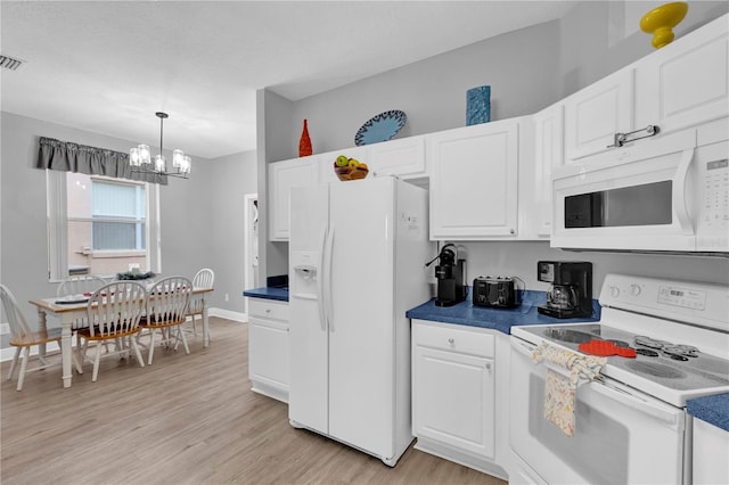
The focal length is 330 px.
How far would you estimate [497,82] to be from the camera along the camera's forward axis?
7.99ft

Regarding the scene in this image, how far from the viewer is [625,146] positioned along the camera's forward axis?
57.7 inches

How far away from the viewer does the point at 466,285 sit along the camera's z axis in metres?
2.52

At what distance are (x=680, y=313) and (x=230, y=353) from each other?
4.10 meters

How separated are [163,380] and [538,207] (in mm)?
3605

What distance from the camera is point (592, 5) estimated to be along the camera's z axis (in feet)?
6.69

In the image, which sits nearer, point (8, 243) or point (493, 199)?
point (493, 199)

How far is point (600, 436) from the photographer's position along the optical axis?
1.22m

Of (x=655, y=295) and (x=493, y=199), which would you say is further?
(x=493, y=199)

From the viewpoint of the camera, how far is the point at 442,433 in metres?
1.95

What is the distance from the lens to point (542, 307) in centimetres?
194

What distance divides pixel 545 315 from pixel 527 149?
3.27 feet

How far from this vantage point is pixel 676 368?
1169mm

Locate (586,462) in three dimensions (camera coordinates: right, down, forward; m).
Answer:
(0.85, 0.84, 1.27)

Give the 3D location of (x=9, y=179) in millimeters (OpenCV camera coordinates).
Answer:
(-4058, -723, 3803)

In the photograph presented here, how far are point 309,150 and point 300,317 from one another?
1.59 m

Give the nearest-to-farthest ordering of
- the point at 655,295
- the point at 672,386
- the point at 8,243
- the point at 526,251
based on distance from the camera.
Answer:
the point at 672,386
the point at 655,295
the point at 526,251
the point at 8,243

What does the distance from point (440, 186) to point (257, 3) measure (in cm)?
164

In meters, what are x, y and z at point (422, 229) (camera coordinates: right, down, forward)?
(0.40, -0.09, 2.31)

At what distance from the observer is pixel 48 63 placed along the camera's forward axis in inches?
109

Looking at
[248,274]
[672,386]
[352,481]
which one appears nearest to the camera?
[672,386]

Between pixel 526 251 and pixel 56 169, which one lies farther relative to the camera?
pixel 56 169

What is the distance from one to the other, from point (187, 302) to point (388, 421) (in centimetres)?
311
